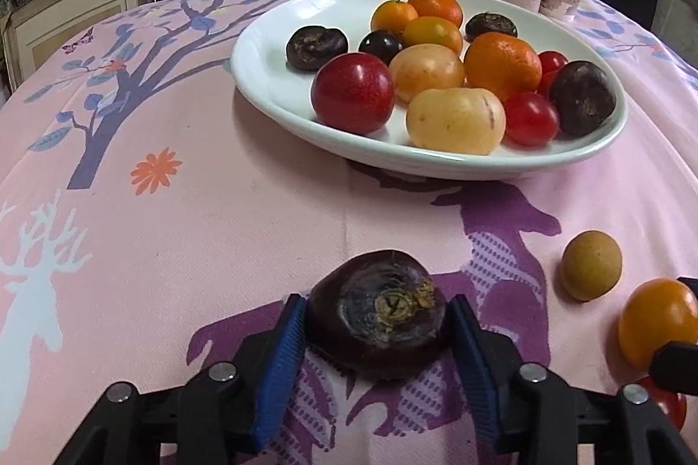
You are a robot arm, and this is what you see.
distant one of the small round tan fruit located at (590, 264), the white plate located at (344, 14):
the white plate
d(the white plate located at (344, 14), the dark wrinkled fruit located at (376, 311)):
25.4cm
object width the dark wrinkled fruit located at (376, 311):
4.4cm
